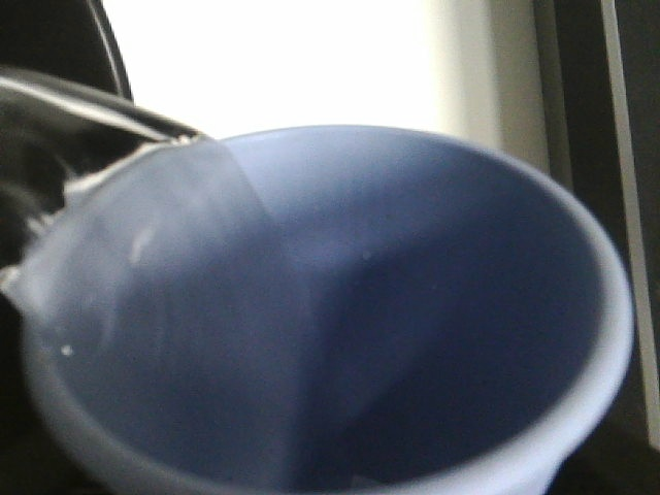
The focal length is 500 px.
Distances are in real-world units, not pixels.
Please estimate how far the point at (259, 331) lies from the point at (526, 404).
about 63 mm
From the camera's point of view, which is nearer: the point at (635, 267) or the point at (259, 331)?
the point at (259, 331)
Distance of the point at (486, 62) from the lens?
about 328 mm
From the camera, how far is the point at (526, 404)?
about 91 mm
